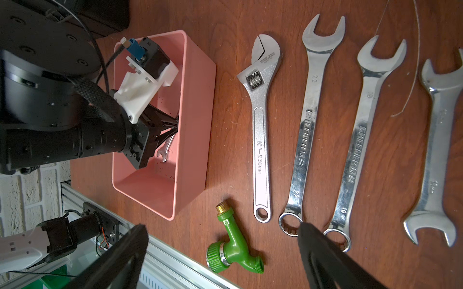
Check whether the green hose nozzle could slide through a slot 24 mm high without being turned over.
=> No.
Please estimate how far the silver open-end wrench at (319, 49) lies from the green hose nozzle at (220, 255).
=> Around 294 mm.
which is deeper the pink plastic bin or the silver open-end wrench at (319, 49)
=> I'd go with the pink plastic bin.
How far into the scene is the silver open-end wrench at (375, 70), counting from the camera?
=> Estimated at 165 mm.
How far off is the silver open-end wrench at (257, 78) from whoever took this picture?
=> 220 mm from the camera.
